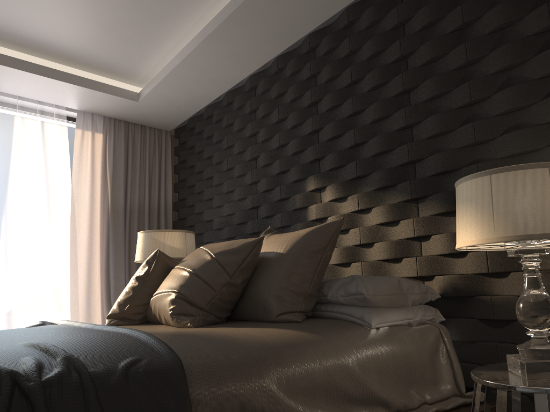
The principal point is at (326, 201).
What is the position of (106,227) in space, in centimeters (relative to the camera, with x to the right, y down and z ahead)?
(-206, 24, 442)

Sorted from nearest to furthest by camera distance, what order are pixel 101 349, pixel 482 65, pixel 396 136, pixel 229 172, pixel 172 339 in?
pixel 101 349, pixel 172 339, pixel 482 65, pixel 396 136, pixel 229 172

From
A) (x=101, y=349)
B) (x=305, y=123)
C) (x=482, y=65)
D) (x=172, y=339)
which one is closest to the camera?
(x=101, y=349)

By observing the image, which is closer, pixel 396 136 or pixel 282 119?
pixel 396 136

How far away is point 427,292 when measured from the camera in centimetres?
224

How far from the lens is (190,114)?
470cm

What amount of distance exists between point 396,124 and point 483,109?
1.71 feet

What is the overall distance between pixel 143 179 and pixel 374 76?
10.2 ft

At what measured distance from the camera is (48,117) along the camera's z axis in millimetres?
4271

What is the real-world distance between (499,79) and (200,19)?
2218mm

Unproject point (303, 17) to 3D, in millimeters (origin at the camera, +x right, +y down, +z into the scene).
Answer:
(-150, -1199, 3086)

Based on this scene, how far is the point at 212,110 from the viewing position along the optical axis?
4.41 m

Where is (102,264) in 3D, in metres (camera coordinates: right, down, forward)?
(-2.06, 0.58, 4.35)

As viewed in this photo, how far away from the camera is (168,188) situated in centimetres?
504

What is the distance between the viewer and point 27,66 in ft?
12.1

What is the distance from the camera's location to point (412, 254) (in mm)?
2455

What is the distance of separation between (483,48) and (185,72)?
247 cm

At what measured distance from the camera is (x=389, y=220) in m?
2.55

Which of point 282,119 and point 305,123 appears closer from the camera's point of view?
point 305,123

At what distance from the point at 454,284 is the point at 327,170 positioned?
117 cm

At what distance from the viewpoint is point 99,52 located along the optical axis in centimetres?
378

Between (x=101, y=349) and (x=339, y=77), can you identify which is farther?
(x=339, y=77)

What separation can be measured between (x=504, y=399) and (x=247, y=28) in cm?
273
